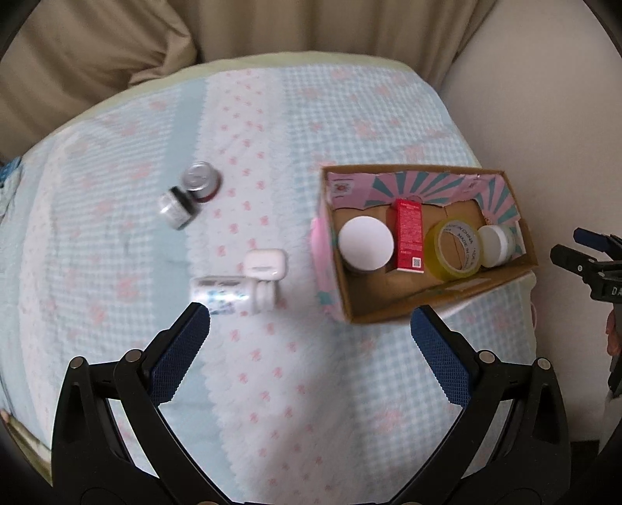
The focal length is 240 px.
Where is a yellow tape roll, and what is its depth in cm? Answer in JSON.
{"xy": [458, 228], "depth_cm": 32.8}
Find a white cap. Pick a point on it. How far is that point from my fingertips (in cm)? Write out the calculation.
Where the fingertips would meet: pixel (310, 300), depth ≈ 13.1 cm
White cap: pixel (366, 241), depth ≈ 27.7 cm
Forward = object depth − fingertip depth = 27.7 − 13.1 = 14.6 cm
Right of the fingertips ≈ 6.5 cm
Down from the fingertips ≈ -3.2 cm
Total distance = √(forward² + right² + down²) = √(14.6² + 6.5² + (-3.2)²) = 16.3 cm
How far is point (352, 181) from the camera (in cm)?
28.5
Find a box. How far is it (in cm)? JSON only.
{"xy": [478, 197], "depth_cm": 35.3}
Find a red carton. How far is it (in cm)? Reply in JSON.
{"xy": [407, 220], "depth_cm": 30.7}
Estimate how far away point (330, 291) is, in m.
0.280
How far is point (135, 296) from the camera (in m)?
0.284
